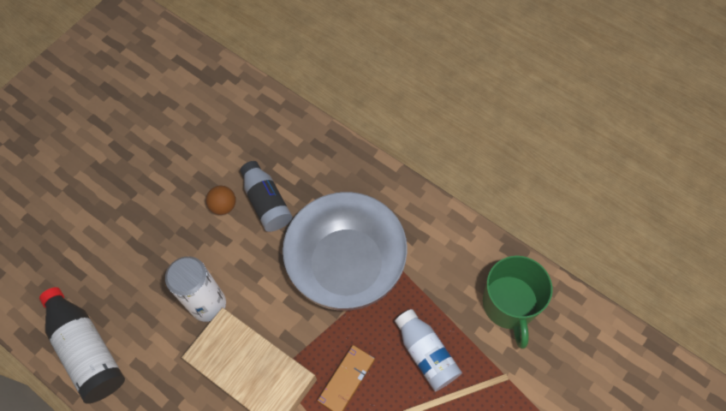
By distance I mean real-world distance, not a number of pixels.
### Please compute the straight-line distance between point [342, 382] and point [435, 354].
13.2 cm

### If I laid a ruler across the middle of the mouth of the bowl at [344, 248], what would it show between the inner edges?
17.2 cm

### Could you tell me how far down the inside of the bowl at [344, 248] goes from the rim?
5.7 cm

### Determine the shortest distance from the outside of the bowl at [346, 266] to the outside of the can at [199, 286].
9.7 cm

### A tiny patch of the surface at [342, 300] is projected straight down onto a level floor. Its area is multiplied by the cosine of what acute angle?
41 deg

